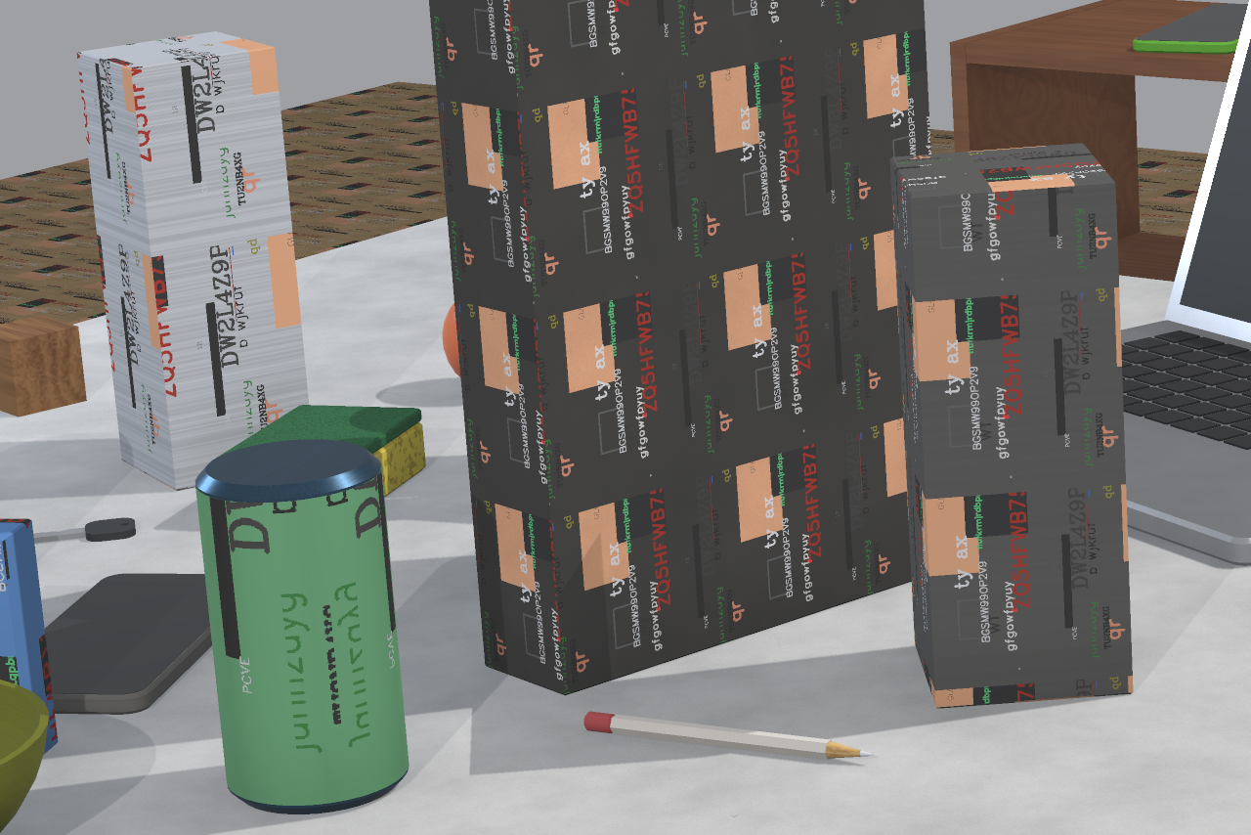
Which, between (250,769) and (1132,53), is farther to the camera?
(1132,53)

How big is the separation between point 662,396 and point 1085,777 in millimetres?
235

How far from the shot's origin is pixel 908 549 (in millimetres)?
1473

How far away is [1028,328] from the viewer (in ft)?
4.241

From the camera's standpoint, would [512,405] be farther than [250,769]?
Yes

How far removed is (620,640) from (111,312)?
0.436m

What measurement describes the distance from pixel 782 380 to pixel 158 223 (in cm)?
37.5

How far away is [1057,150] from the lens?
1.340 meters

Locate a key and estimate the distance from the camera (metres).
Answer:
[93,531], 1.620 metres

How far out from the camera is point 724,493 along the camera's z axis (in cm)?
140.6

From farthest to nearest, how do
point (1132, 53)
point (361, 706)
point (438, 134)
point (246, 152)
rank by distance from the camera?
point (438, 134), point (1132, 53), point (246, 152), point (361, 706)

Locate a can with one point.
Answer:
(303, 625)

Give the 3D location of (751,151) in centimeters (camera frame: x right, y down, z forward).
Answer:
(4.9, -10.3, 138.5)

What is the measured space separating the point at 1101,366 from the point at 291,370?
1.721 ft

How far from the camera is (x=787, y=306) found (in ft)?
4.626

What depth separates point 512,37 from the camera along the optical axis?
4.284 ft

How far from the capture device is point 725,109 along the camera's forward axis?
1374 millimetres

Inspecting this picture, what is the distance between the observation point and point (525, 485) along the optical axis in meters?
1.362

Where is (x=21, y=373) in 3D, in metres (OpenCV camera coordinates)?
(-0.310, -0.023, 1.840)
